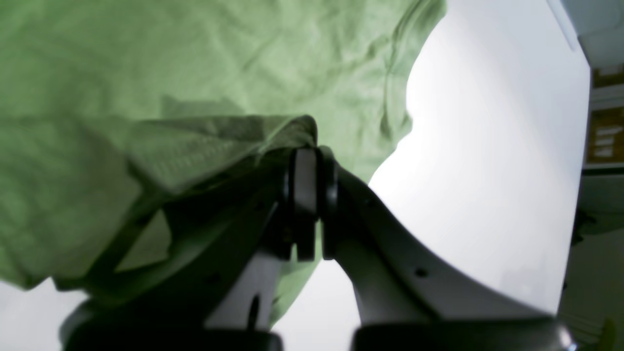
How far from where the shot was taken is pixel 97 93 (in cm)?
12.9

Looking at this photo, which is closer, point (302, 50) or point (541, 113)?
point (302, 50)

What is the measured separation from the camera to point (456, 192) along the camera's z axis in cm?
30.2

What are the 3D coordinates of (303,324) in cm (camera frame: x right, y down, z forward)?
(-0.7, 10.7, 19.1)

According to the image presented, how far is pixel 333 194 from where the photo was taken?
0.295 ft

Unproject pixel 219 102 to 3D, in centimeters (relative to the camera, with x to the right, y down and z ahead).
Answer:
(-5.7, -4.4, 16.1)

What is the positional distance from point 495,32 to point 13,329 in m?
0.51

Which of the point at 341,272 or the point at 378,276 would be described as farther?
the point at 341,272

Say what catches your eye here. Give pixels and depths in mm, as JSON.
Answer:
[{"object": "T-shirt", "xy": [147, 72], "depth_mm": 140}]

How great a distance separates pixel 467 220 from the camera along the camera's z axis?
1.033 ft

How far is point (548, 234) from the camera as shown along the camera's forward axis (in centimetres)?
46.5

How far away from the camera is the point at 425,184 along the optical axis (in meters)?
0.27

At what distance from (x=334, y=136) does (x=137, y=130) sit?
13.0cm

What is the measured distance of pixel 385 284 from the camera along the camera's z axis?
6.2 cm

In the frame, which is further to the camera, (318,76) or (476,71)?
(476,71)

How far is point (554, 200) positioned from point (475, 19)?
0.37 meters

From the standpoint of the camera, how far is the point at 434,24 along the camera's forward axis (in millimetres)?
264

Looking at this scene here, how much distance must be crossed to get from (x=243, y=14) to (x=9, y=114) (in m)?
0.13
